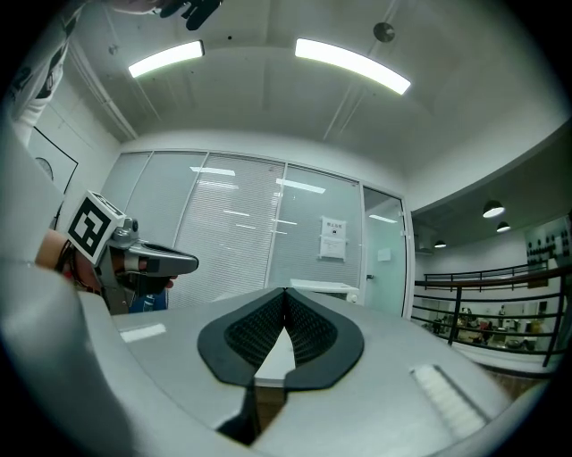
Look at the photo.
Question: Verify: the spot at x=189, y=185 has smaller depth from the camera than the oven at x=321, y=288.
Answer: no

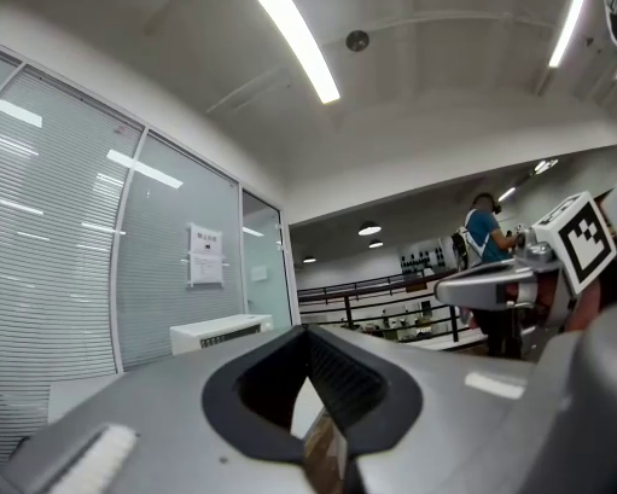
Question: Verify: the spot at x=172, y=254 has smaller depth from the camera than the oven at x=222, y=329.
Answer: no

